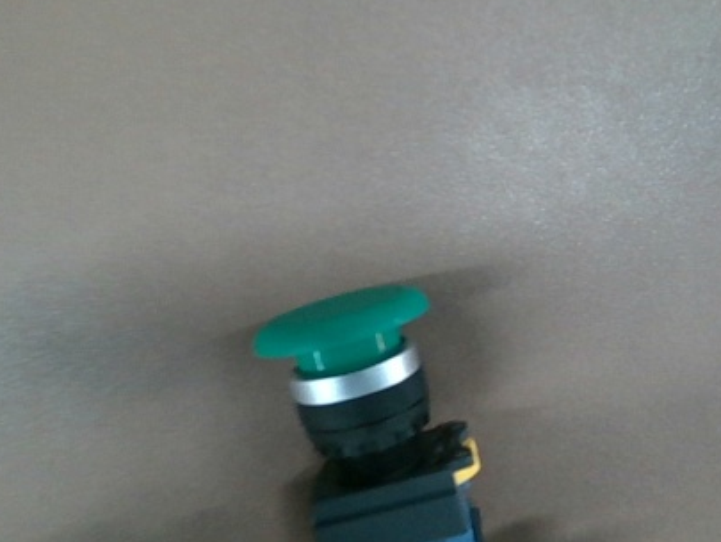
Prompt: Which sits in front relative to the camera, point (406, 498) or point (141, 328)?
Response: point (406, 498)

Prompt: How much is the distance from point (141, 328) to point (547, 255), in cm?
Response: 10.3

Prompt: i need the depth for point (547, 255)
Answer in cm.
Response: 16.8

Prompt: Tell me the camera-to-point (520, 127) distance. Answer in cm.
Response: 16.7

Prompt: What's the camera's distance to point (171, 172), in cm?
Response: 17.7

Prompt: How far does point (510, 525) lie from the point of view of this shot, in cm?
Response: 17.3

